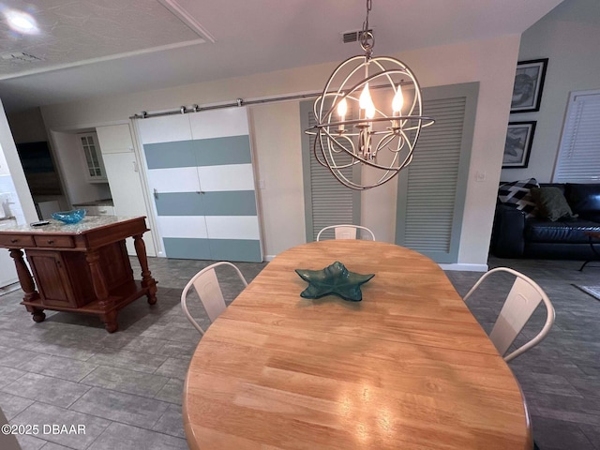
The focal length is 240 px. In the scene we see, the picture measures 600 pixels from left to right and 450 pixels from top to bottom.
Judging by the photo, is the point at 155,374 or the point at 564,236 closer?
the point at 155,374

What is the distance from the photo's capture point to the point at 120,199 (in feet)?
12.6

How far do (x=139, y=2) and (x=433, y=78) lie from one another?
262 centimetres

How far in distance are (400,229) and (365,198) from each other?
1.87 feet

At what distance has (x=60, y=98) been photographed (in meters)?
3.46

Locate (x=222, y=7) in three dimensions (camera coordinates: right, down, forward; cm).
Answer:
(-54, -152, 169)

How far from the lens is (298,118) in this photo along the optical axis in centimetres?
292

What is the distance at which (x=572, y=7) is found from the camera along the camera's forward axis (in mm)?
2982

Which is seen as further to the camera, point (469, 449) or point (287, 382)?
point (287, 382)

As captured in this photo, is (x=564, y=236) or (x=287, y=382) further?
(x=564, y=236)

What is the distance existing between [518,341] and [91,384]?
9.80 ft

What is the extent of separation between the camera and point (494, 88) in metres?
2.40

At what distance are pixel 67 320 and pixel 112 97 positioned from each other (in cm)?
295

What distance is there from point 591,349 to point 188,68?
168 inches

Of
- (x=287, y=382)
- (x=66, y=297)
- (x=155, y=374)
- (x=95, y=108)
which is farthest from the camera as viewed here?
(x=95, y=108)

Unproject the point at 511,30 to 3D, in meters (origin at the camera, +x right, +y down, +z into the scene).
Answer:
(1.90, -1.75, 2.17)

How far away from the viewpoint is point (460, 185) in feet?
8.71

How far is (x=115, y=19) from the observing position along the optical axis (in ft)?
5.81

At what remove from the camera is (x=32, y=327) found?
2.21 m

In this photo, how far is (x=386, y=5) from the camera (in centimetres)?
173

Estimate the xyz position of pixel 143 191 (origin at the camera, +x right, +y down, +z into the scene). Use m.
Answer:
(-2.40, -0.51, 3.70)

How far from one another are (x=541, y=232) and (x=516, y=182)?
2.94 feet

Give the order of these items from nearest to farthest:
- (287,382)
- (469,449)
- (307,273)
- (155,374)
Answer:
(469,449) → (287,382) → (307,273) → (155,374)
